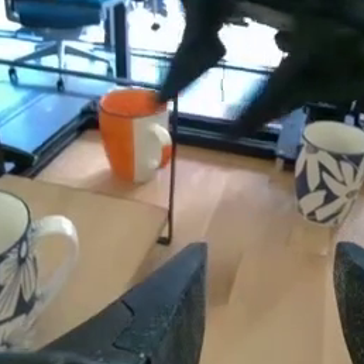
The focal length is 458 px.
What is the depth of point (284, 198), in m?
0.604
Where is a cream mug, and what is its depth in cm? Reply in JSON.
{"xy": [332, 174], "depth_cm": 51.2}
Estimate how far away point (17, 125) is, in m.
2.445
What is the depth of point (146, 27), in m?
2.836
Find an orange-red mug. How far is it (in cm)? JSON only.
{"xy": [130, 133], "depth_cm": 54.5}
